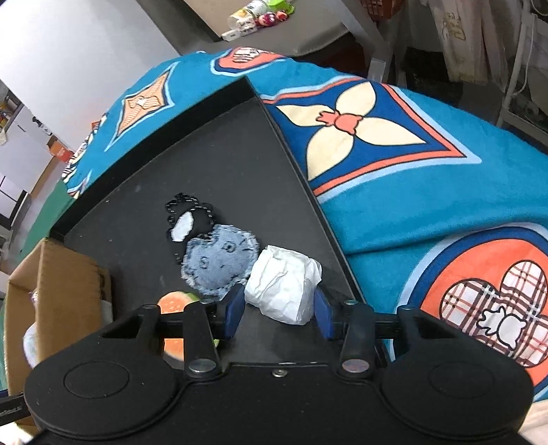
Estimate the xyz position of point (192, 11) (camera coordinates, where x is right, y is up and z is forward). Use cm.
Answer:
(-21.9, 55.8, 49.6)

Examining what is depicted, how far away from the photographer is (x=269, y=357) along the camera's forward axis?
167 millimetres

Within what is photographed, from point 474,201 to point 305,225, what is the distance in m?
0.136

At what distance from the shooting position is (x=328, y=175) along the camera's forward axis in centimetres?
21.6

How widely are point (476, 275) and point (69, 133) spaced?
1773 mm

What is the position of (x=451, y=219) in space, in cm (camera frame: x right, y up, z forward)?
(12.6, 0.3, 15.6)

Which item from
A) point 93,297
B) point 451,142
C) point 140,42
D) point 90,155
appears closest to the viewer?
point 451,142

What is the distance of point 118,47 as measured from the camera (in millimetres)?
1034

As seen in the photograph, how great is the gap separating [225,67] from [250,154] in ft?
0.723

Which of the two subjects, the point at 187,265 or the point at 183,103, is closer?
the point at 187,265

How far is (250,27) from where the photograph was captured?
0.493 meters

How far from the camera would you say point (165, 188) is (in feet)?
0.898

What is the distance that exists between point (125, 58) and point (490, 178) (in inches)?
65.78

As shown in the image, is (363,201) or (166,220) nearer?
(363,201)

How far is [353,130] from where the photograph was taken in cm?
22.3

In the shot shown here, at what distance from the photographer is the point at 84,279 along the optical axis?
20.2 centimetres

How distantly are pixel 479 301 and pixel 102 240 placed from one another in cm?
40.1

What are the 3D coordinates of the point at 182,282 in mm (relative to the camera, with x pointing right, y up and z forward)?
(-81, -52, 217)

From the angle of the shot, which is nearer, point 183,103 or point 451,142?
point 451,142

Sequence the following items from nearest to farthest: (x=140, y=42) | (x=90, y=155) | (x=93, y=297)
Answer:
(x=93, y=297) → (x=90, y=155) → (x=140, y=42)

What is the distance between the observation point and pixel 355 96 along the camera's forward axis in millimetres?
236

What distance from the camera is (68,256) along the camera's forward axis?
0.638 ft

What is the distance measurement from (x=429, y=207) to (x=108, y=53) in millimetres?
1641
